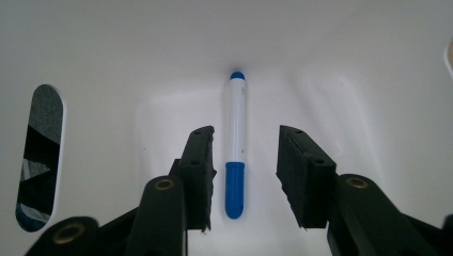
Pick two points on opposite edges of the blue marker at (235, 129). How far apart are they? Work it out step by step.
True span ≈ 13.5 cm
Edge pixels: (233, 218), (237, 72)
Apparent span = √((237 - 233)² + (218 - 72)²) = 146 px
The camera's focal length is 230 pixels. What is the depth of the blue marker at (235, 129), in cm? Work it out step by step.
Depth = focal length · true span / apparent span = 230 · 13.5 / 146 = 21.3 cm
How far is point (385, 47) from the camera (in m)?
0.183
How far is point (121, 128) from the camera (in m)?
0.213
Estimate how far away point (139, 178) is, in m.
0.212
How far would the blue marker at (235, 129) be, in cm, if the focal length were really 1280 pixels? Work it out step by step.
Depth = focal length · true span / apparent span = 1280 · 13.5 / 146 = 118.4 cm
